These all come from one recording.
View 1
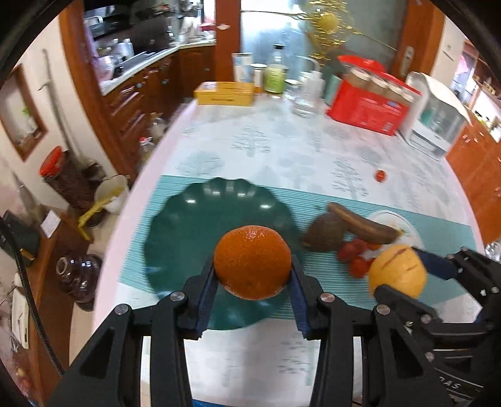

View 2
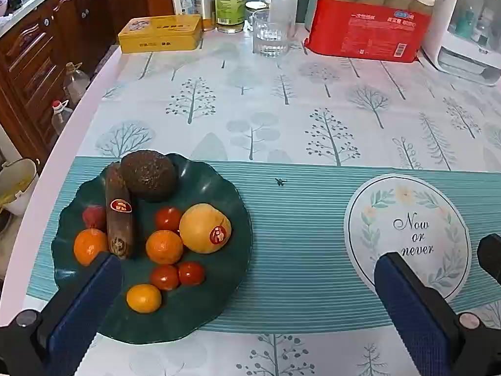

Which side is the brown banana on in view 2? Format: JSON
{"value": "left"}
